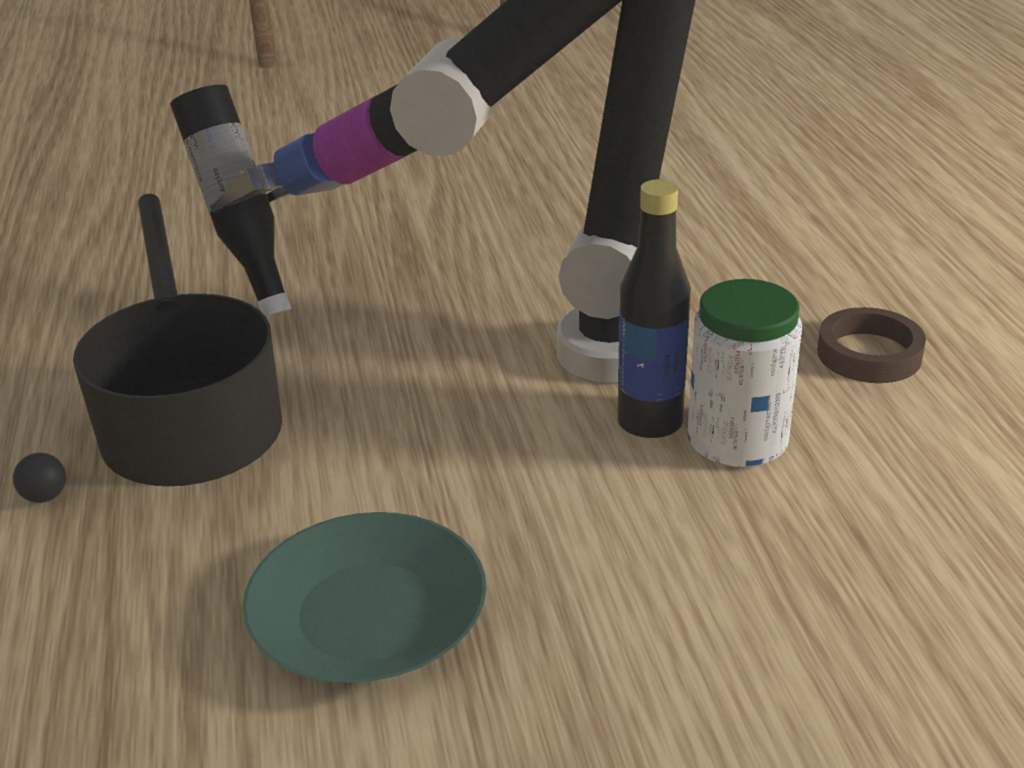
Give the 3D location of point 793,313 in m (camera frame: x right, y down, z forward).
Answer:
(0.228, -0.057, 1.030)

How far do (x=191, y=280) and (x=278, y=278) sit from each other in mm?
168

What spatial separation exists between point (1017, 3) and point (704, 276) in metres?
1.070

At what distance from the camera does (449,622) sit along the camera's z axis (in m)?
0.937

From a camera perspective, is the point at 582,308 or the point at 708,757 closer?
the point at 708,757

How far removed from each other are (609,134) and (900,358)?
351mm

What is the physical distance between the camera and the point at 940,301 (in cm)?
131.3

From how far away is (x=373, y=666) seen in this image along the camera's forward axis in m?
0.906

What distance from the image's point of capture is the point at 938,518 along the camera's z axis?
40.69 inches

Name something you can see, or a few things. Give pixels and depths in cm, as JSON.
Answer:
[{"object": "ball", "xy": [39, 477], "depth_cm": 105.8}]

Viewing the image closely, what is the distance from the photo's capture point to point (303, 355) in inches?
49.75

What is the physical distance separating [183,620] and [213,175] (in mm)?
481

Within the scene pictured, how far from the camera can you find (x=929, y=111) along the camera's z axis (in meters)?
1.723

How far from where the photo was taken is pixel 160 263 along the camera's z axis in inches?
47.75

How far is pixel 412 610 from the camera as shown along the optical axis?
95.8cm

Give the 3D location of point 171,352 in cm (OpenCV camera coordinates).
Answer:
(-32.4, -3.0, 120.6)

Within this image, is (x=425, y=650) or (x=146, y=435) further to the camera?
(x=146, y=435)

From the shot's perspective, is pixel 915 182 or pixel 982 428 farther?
pixel 915 182
